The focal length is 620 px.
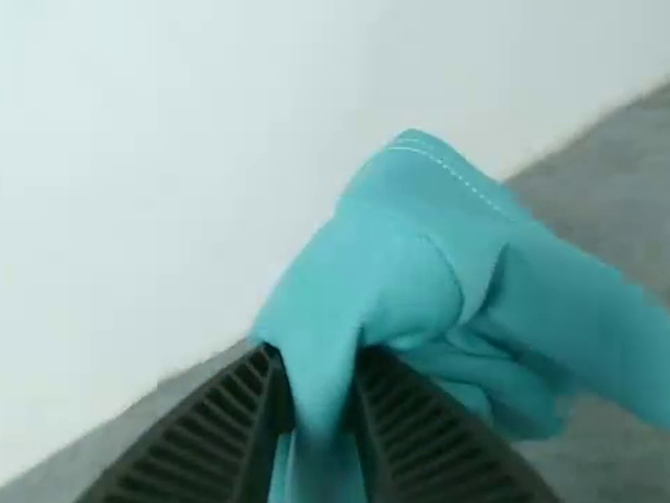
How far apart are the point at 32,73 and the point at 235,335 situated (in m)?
0.27

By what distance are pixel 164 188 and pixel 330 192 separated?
0.414ft

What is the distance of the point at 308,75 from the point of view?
42.8 cm

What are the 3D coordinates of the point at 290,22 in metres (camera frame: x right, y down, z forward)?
(-0.029, -0.147, 0.400)

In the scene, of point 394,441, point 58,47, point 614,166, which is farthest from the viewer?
point 614,166

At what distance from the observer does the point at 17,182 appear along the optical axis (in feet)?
1.34

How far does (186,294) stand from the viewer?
50.7cm

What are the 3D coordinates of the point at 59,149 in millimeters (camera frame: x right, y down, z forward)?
(-175, -65, 403)

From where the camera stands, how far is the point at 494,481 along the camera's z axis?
0.09 m

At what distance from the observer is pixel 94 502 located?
8.5 centimetres

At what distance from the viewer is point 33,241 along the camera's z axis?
438 mm

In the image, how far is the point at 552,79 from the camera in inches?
19.21

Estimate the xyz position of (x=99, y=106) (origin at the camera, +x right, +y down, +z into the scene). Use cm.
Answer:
(-14.7, -9.0, 39.3)

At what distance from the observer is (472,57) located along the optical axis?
45.6 centimetres

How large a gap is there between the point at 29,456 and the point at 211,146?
0.32 metres

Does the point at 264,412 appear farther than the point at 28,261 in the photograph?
No

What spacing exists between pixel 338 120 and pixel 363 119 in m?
0.02

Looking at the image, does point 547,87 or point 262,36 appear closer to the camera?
point 262,36

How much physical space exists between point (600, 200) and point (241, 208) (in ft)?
0.90

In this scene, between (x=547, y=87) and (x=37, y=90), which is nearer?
(x=37, y=90)

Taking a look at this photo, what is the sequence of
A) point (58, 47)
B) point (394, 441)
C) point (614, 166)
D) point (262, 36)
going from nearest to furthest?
1. point (394, 441)
2. point (58, 47)
3. point (262, 36)
4. point (614, 166)

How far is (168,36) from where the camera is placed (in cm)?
38.2

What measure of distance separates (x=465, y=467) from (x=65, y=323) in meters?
0.46
